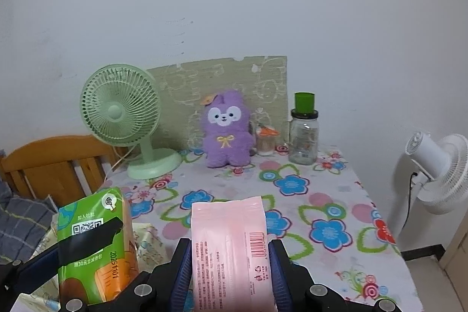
Input: So how far away from us is the pink pack seen at [235, 311] in this picture?
Output: about 9.7 centimeters
Input: Is the width of the purple plush toy above 30 centimeters? True or false?
Output: false
Input: I want to know how far the green pack seen at [94, 278] is from the camera.
Output: about 10.7 centimeters
